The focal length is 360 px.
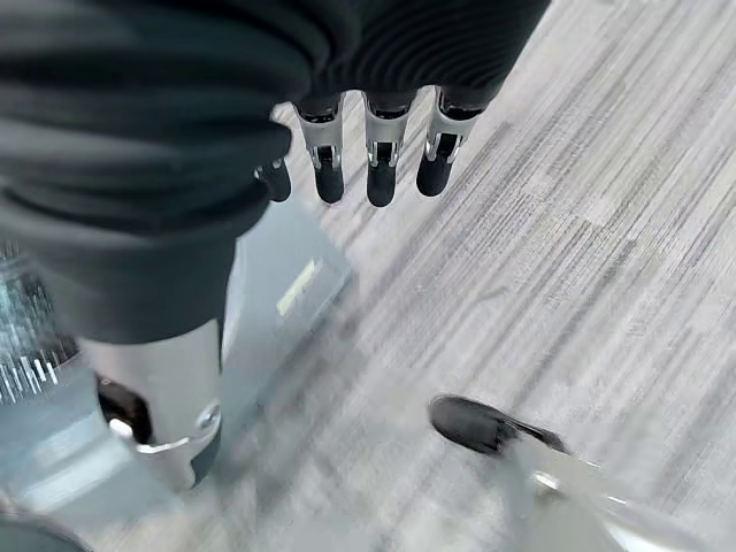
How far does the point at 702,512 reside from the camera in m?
0.461

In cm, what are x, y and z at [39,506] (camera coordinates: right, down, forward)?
(-32.8, 22.6, 38.0)

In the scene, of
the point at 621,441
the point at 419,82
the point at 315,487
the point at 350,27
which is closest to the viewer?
the point at 350,27

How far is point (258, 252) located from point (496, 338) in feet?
1.332

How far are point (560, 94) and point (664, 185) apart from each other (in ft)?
0.824

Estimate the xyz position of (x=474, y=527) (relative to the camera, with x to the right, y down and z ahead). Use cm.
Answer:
(18.6, 34.5, 53.2)

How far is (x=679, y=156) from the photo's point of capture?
58.9cm

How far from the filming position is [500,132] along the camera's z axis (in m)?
0.699

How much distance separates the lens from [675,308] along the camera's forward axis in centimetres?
53.3

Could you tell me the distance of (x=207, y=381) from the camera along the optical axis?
8.3 cm

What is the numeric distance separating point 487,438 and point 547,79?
0.680 meters

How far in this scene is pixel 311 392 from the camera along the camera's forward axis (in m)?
0.673

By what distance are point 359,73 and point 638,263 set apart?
66.6 cm

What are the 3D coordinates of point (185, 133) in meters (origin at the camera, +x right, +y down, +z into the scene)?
(-0.023, -0.023, 0.051)

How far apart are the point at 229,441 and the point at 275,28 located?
0.755m

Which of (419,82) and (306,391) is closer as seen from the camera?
(419,82)

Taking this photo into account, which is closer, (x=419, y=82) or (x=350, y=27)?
(x=350, y=27)

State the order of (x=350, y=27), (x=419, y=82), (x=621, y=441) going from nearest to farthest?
(x=350, y=27), (x=419, y=82), (x=621, y=441)

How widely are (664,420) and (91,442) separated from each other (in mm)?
743

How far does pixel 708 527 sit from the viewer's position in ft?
1.491

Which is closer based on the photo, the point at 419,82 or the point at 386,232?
the point at 419,82

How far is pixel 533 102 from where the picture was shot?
69.7 centimetres

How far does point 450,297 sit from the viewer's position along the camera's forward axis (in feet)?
2.097
